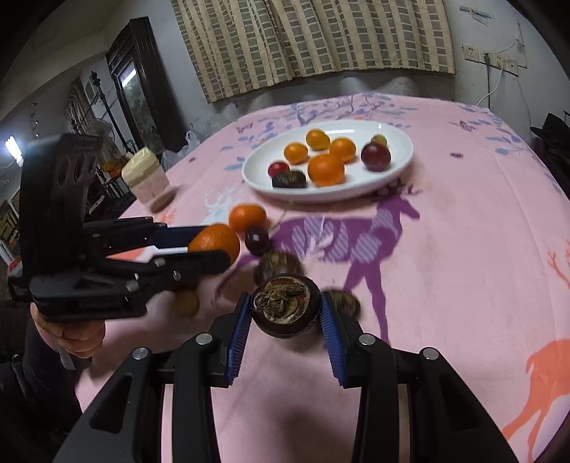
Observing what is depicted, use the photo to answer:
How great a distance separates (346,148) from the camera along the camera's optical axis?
27.6 cm

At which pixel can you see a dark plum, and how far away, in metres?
(257,240), 0.216 metres

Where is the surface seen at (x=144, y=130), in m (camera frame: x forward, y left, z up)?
(1.360, 1.174, 0.934)

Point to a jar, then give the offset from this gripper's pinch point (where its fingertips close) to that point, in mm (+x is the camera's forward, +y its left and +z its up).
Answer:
(148,180), offset (212, 260, 155)

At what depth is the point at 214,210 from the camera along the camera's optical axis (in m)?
0.316

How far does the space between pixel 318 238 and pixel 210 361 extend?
17.0 centimetres

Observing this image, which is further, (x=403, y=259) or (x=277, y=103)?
(x=277, y=103)

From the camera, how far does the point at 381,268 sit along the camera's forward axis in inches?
6.83

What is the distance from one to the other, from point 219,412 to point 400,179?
12.32 inches

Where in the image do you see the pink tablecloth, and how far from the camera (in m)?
[463, 213], 0.178 m

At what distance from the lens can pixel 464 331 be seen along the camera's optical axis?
11.0cm

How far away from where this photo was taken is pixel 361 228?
0.208 metres

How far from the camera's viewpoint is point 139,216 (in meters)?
0.406

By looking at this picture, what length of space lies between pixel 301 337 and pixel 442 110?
63.2 centimetres

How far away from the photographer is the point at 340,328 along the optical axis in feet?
0.277

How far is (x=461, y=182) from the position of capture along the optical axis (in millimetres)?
209

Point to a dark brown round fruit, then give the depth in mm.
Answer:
(284, 308), 105 mm

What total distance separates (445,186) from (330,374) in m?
0.246

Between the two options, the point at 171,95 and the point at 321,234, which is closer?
the point at 321,234

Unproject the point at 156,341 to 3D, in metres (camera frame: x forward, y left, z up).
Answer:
(0.179, 0.133, -0.100)
